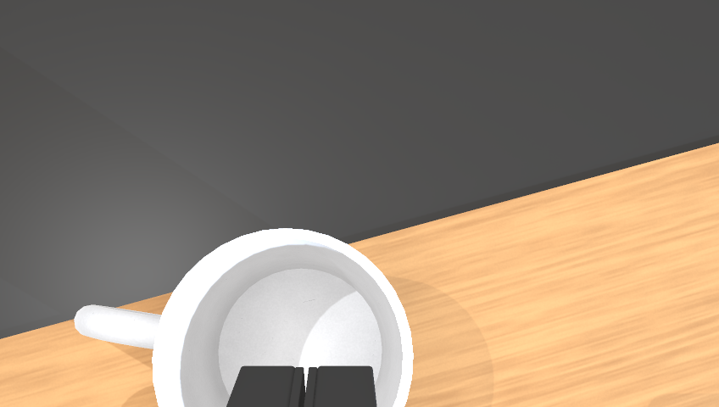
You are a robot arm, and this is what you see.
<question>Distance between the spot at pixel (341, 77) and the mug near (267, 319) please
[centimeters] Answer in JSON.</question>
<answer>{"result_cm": 11.4}</answer>
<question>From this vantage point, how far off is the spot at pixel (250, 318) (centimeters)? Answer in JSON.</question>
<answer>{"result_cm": 27.2}</answer>
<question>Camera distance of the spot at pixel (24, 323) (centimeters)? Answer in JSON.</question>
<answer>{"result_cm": 27.4}</answer>
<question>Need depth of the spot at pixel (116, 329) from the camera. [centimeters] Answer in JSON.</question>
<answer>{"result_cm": 19.5}</answer>
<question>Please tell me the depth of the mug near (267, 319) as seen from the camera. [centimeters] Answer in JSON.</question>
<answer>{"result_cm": 27.2}</answer>
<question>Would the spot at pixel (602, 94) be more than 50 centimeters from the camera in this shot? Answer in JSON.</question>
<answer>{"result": false}</answer>
